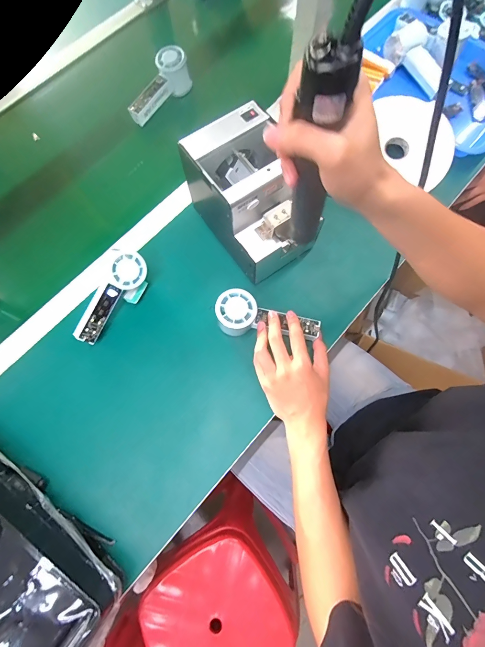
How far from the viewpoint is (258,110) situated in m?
0.413

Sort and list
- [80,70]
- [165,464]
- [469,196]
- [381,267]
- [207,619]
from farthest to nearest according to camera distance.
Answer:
1. [80,70]
2. [469,196]
3. [207,619]
4. [381,267]
5. [165,464]

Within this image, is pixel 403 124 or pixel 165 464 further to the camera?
pixel 403 124

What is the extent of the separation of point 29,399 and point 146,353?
6.86 inches

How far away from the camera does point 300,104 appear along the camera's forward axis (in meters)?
0.222

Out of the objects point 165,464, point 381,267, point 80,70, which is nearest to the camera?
point 165,464

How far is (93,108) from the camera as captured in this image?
93.3cm

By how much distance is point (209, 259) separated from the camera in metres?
0.500

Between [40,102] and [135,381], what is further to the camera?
[40,102]

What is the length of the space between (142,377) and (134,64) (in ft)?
2.936

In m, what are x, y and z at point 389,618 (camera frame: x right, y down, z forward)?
(0.125, 0.252, 0.261)

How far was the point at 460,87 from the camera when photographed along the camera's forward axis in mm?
607

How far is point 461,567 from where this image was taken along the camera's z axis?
0.228 m

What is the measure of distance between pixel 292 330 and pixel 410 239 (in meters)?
0.176

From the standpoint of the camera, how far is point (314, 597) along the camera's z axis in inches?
13.45

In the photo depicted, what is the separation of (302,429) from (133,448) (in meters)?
0.239

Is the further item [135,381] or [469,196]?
[469,196]

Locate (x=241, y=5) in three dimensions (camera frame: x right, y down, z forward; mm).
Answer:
(-5, -1243, 1197)

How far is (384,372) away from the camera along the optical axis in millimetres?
660

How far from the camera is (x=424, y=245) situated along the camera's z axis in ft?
1.011

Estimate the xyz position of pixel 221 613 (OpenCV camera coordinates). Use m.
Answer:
(-0.042, 0.587, 0.619)

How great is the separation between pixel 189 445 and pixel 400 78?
2.609ft

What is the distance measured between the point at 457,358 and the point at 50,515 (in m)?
1.207
